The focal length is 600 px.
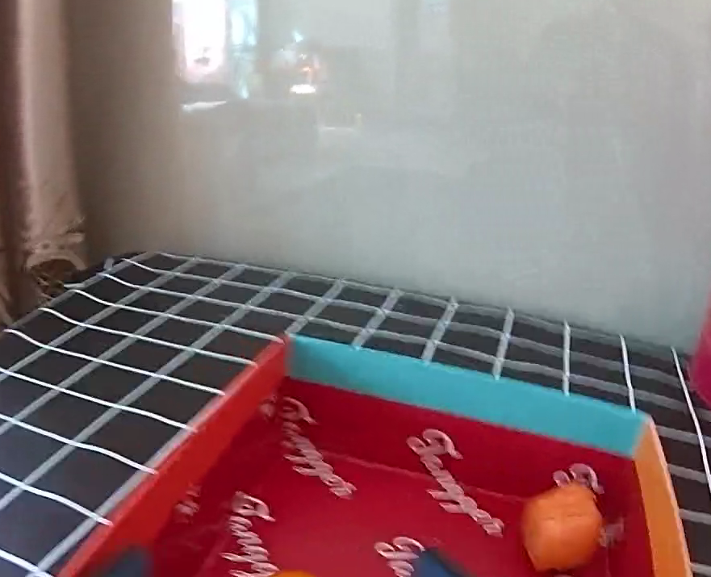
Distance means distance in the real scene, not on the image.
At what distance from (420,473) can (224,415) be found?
0.100 metres

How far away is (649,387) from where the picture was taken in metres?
0.369

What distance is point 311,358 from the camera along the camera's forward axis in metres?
0.259

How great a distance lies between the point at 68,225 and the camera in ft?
1.718

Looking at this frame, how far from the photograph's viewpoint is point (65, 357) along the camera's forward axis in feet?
1.125

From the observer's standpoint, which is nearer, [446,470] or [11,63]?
[446,470]

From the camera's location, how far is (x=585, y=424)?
0.232 m

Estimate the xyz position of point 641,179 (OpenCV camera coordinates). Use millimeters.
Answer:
(222, -93, 428)

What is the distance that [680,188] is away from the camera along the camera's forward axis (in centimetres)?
41.9

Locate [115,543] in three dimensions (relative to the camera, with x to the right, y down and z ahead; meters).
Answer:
(-0.065, 0.068, 0.144)

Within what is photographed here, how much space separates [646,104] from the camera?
0.411 meters

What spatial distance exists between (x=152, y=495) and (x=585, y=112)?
408mm

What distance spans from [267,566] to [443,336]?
0.788ft

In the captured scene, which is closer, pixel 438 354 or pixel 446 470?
pixel 446 470

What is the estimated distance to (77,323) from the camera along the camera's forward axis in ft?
1.287

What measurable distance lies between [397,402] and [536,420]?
6.0cm

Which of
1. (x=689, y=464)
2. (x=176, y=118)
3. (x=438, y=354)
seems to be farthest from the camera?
(x=176, y=118)

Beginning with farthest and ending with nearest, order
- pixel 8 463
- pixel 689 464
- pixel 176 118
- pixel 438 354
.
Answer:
pixel 176 118, pixel 438 354, pixel 689 464, pixel 8 463

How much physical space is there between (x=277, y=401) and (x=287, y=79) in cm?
32.9

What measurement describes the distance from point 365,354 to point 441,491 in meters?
0.069

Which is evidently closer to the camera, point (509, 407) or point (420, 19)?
point (509, 407)

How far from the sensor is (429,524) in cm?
23.2

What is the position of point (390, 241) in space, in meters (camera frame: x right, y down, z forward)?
(0.029, -0.040, 0.506)
